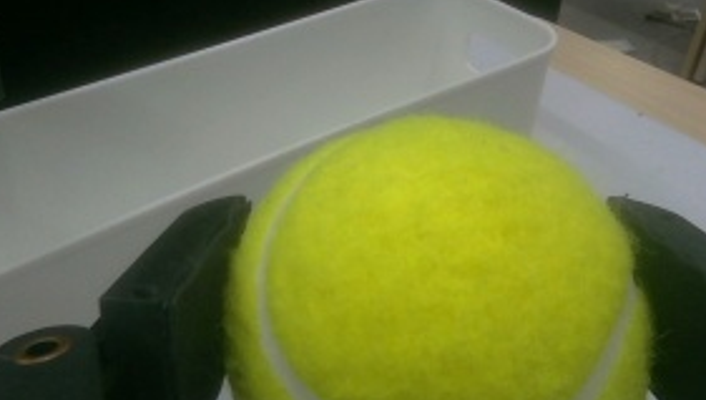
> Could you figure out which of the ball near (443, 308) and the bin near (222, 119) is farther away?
the bin
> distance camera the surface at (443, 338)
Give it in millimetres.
62 millimetres
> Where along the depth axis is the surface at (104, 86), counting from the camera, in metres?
0.240 metres
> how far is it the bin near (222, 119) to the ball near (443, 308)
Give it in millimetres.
233 millimetres
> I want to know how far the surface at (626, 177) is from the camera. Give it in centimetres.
30.9 centimetres
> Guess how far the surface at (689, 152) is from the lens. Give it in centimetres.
32.1 centimetres
